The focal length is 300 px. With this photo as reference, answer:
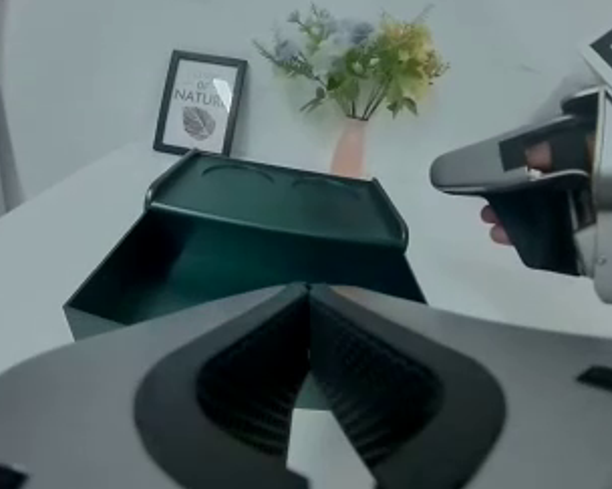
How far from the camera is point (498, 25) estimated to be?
468 millimetres

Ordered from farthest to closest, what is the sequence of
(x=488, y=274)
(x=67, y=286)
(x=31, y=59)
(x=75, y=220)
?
(x=31, y=59) > (x=488, y=274) > (x=75, y=220) > (x=67, y=286)

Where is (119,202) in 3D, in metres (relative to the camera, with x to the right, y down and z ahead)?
(-0.245, -0.043, 0.365)

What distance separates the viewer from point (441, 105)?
1.848 ft

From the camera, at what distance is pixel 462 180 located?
0.606 feet

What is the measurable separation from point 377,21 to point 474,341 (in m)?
0.596

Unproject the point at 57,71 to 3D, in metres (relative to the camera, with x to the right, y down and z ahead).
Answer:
(-0.559, -0.335, 0.478)

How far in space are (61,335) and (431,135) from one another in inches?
26.55

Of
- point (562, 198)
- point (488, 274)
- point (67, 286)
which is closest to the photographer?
point (562, 198)

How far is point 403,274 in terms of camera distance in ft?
0.884

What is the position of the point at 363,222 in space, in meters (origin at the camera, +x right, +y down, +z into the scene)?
(0.058, -0.021, 0.310)

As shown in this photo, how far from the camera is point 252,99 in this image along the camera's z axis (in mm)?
540

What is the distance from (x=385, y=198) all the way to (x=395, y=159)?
0.322m

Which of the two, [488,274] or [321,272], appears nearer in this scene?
[321,272]

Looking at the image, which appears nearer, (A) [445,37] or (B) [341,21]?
(B) [341,21]

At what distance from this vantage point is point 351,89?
0.446 m

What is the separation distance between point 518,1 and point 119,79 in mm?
894

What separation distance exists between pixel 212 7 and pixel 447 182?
1.770 feet

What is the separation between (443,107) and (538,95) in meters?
0.265

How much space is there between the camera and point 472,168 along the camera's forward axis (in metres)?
0.177

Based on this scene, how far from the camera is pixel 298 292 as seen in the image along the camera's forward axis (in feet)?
0.365

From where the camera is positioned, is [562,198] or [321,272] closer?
[562,198]

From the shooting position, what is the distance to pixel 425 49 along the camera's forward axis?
35.7 cm
